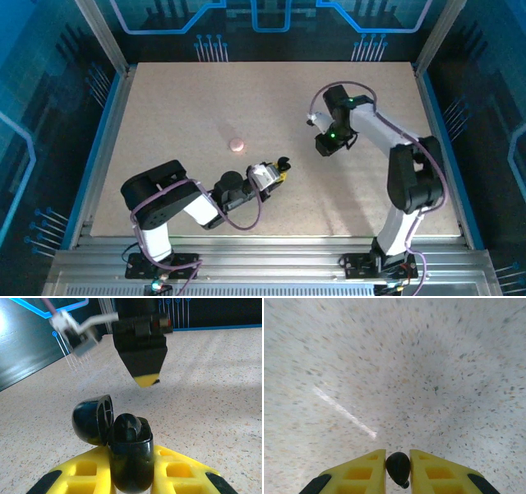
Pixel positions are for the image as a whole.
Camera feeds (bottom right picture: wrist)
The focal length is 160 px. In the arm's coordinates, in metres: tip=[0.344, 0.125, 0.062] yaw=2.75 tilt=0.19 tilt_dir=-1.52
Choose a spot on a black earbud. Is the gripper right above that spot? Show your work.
Black earbud: at (398, 467)
Spot straight below the gripper: (398, 457)
Error right in the image ≈ 0.001 m
Error up in the image ≈ 0.000 m
Image right, in the arm's axes = (cos(yaw), sin(yaw)) = (cos(2.75), sin(2.75)) = (-0.924, 0.382)
Image up, in the arm's axes = (-sin(yaw), cos(yaw)) = (-0.382, -0.924)
Move = error right × image right + error up × image up = 0.001 × (-0.924, 0.382) + 0.000 × (-0.382, -0.924) = (-0.001, 0.000) m
Target = tip + move = (0.344, 0.125) + (-0.001, 0.000) = (0.343, 0.125) m
Distance to move = √((-0.001)² + 0.000²) = 0.001 m
Lined up (within 0.02 m)? 0.001 < 0.02, so yes
